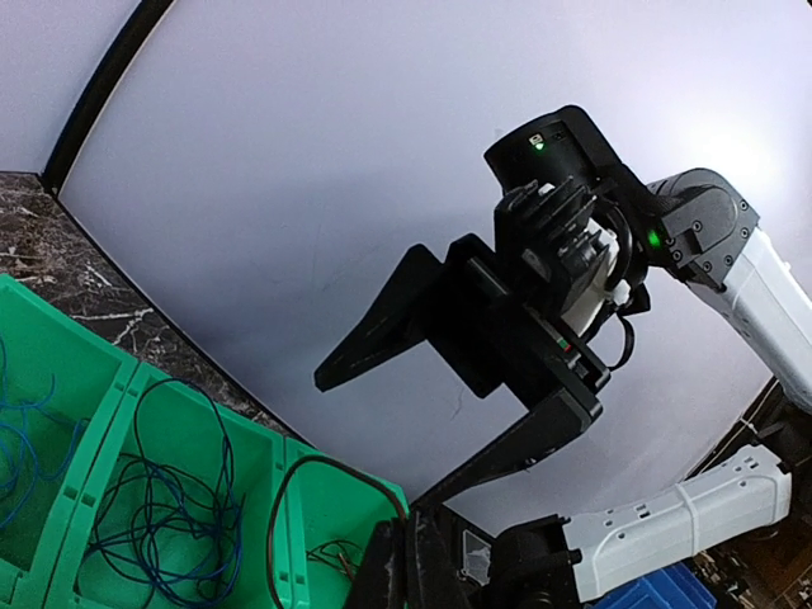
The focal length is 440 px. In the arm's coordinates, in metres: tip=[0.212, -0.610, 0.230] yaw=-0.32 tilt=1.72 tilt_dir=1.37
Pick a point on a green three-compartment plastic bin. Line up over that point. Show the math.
Green three-compartment plastic bin: at (48, 348)
Where the gripper would land: below the picture
Gap right in the picture ≈ -0.184 m
Gap up in the picture ≈ 0.136 m
Picture right, in the arm's axes = (cos(yaw), sin(yaw)) = (cos(-0.32), sin(-0.32)) = (0.949, -0.315)
Picture up, in the arm's axes = (-sin(yaw), cos(yaw)) = (0.315, 0.949)
Move = gap right × picture right + gap up × picture up = -0.184 × (0.949, -0.315) + 0.136 × (0.315, 0.949) = (-0.132, 0.187) m
New position = tip + move = (0.212, -0.610) + (-0.132, 0.187) = (0.080, -0.423) m
Length of the move = √((-0.132)² + 0.187²) = 0.229 m
Already lined up (within 0.02 m)? 0.229 ≥ 0.02, so no
